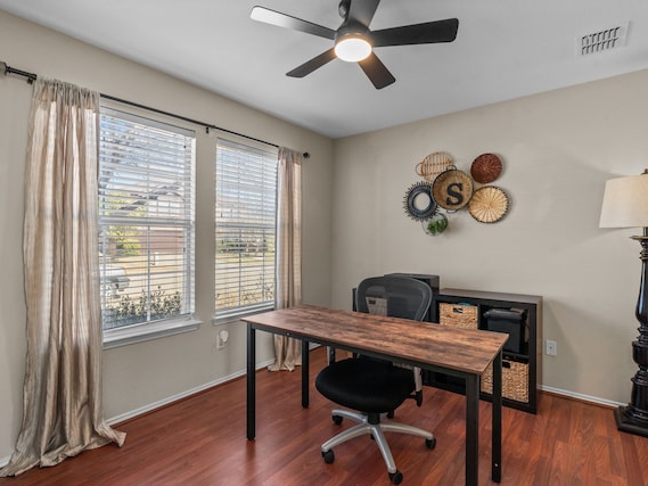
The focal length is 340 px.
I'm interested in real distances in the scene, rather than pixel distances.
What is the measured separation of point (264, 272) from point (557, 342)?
2.63 meters

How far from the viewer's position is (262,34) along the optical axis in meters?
2.11

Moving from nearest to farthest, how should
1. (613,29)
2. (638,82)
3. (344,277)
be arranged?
(613,29) < (638,82) < (344,277)

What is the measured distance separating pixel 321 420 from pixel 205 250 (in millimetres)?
1607

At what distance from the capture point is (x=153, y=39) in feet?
7.18

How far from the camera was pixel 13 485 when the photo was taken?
183 cm

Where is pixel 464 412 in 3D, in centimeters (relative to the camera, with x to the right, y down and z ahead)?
(103, 125, 248)

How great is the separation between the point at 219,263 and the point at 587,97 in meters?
3.26

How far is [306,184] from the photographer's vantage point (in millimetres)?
3851

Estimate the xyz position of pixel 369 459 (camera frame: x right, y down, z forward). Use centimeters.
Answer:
(26, 124, 195)

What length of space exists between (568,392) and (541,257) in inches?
42.3

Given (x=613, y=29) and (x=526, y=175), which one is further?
(x=526, y=175)

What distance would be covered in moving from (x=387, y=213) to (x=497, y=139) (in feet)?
4.14

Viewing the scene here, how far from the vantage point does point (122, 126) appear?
244 centimetres

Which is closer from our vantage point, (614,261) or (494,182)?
(614,261)

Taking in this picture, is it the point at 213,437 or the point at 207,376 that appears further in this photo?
the point at 207,376

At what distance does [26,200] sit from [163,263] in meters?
0.90

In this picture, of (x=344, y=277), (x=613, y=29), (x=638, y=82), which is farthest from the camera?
(x=344, y=277)

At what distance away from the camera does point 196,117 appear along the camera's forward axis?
9.30 feet

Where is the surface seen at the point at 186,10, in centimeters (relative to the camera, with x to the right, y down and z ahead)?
(-75, -127, 191)

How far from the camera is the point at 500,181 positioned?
296cm

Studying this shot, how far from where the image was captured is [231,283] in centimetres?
314

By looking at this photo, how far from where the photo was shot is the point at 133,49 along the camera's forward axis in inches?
91.0
